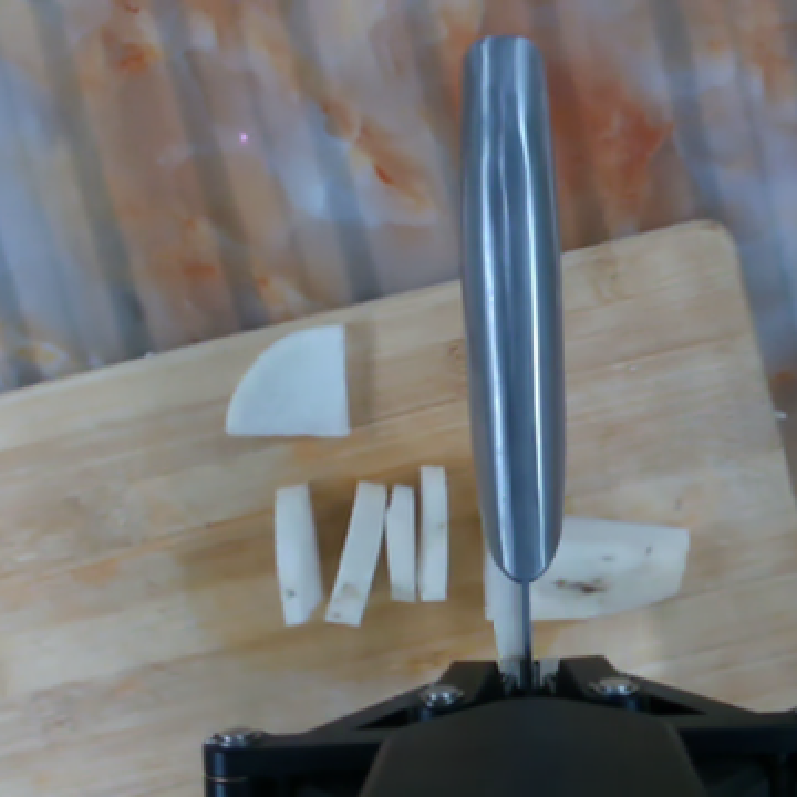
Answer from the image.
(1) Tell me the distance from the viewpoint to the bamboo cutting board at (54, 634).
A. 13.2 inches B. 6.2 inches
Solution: A.
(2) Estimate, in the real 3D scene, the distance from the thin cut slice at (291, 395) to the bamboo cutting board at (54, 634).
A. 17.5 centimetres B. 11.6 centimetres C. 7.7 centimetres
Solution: B.
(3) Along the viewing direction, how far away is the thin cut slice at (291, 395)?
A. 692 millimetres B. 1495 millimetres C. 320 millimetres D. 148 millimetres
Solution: C.
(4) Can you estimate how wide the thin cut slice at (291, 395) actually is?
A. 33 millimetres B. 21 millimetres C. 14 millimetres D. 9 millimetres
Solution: A.
